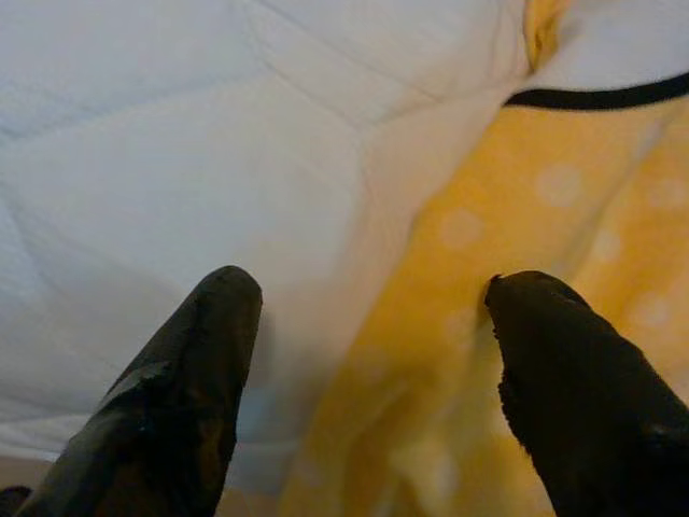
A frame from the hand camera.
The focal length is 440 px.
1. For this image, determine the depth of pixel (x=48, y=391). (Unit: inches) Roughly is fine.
That's 5 in.
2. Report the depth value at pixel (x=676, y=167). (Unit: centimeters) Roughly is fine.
Around 11 cm.
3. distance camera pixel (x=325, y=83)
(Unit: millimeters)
Pixel (x=325, y=83) sits about 128 mm away.
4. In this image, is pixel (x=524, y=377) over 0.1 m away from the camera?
No.
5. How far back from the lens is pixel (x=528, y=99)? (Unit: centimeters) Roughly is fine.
Roughly 12 cm from the viewpoint.
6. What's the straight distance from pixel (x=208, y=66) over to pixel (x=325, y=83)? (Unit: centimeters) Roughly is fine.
They're about 3 cm apart.
